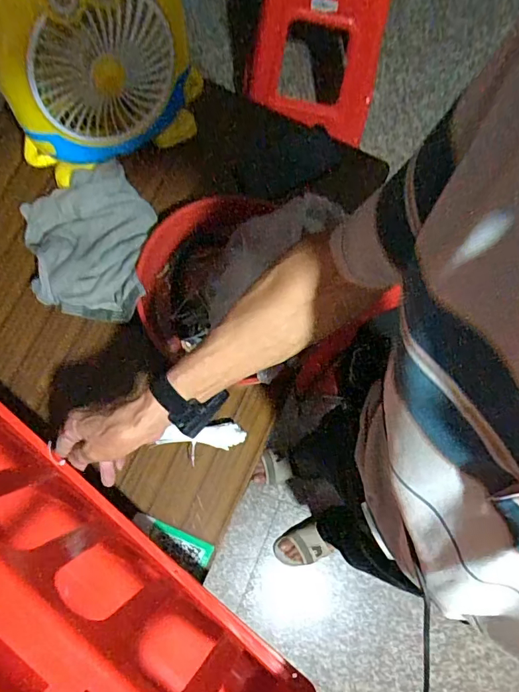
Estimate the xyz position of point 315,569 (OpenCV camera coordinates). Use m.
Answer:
(0.164, 0.659, 1.276)

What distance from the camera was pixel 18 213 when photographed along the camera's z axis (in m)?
0.698

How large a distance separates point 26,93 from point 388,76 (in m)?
1.497

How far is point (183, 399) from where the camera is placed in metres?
0.459

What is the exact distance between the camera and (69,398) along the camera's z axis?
66.1cm

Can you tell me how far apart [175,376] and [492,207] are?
0.989ft

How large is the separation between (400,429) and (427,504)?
59mm

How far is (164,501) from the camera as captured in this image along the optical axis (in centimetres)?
61.8

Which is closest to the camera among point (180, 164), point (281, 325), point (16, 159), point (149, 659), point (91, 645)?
point (91, 645)

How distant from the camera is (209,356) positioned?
0.440m

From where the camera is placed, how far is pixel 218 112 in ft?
2.588

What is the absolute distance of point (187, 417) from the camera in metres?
0.470

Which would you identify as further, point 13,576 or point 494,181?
point 13,576

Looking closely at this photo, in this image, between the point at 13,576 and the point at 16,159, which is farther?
the point at 16,159

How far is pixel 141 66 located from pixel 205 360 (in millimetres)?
426

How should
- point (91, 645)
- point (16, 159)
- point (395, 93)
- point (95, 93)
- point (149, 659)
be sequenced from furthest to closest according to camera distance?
point (395, 93), point (16, 159), point (95, 93), point (149, 659), point (91, 645)

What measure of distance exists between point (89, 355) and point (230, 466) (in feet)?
0.845

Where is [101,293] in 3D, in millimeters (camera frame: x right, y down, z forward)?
(-224, -68, 671)

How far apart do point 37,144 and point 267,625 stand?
1.238 m

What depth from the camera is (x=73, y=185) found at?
715 millimetres

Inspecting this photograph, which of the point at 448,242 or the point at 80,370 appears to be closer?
the point at 448,242

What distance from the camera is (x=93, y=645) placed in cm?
32.2

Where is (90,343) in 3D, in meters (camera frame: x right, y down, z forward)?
(-0.241, 0.001, 0.663)
